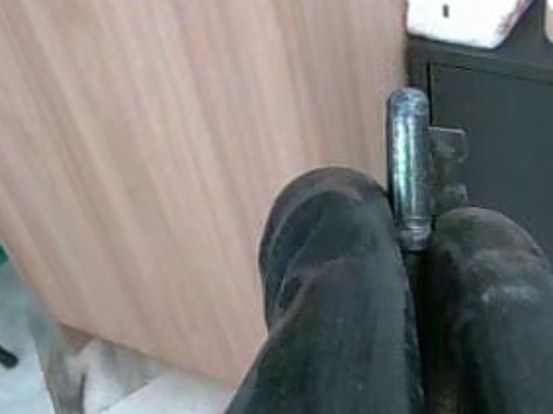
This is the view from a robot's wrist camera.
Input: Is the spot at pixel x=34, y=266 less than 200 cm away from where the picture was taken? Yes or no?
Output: yes
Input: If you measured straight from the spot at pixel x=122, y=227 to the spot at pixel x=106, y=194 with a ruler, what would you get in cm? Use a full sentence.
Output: The vector from the spot at pixel x=122, y=227 to the spot at pixel x=106, y=194 has a length of 5.1 cm.
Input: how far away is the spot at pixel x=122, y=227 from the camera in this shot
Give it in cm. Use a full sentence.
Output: From the viewpoint of this photo, the spot at pixel x=122, y=227 is 98.7 cm away.
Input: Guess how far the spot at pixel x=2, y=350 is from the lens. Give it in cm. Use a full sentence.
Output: From the look of it, the spot at pixel x=2, y=350 is 133.7 cm from the camera.
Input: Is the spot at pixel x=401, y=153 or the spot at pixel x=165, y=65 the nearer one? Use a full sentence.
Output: Comparing how far the spot at pixel x=401, y=153 and the spot at pixel x=165, y=65 are from the camera, the nearer is the spot at pixel x=401, y=153.
